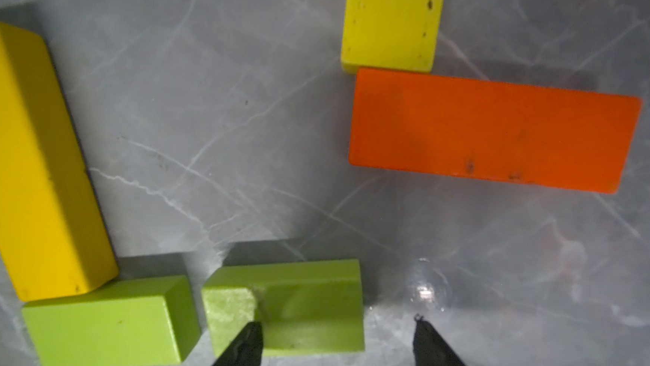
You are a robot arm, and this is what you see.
In the gripper's forward direction, the gap from the tips to the orange block at [493, 128] measures twenty millimetres.
Along the tool axis, the yellow block at [391, 20] sits beyond the tool tip by thirty-one millimetres.
In the camera picture, the vertical way to aim at the orange block at [493, 128] is up.
The yellow block at [391, 20] is positioned to the gripper's right.
Aligning the TCP with the orange block at [493, 128] requires a shift to the right.
